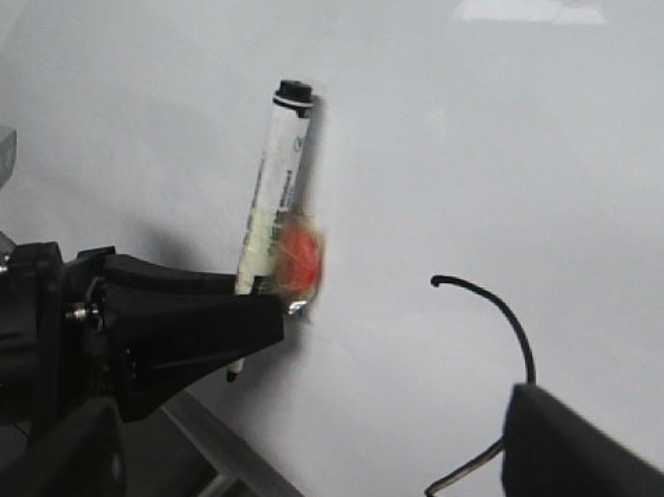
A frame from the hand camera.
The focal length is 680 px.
The marker is roughly 1.5 cm across.
End to end, the marker spans about 8.9 cm.
The distance between the lens and the marker is 25.6 cm.
